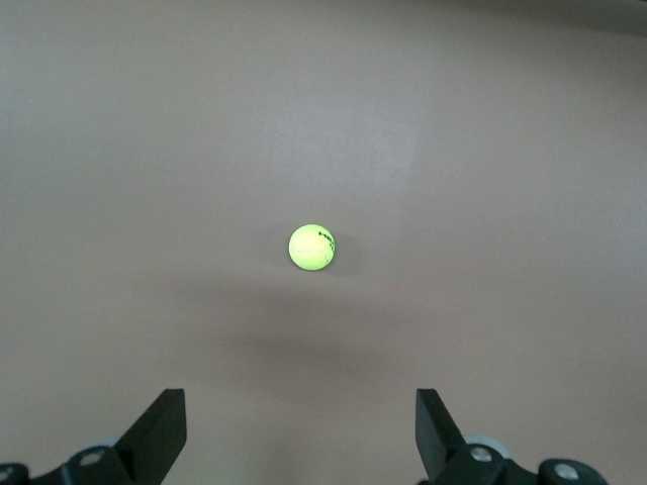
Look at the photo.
The breadth of the tennis ball at (310, 247) is about 64 mm.
The distance between the lens and the tennis ball at (310, 247) is 544 mm.
